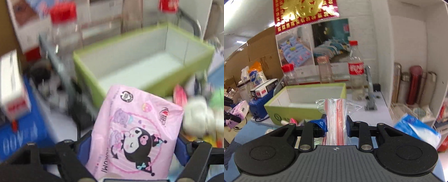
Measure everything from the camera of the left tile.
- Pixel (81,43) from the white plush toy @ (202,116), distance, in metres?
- Somewhere around 0.277 m.
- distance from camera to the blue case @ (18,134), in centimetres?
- Roughly 21.9 cm from the viewpoint.
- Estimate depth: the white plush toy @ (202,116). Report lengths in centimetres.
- It's roughly 24.7 cm from the lens.
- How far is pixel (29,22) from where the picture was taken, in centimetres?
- About 33.9 cm.
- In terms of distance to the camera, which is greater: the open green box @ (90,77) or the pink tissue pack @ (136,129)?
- It would be the open green box.
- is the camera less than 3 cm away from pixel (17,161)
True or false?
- False
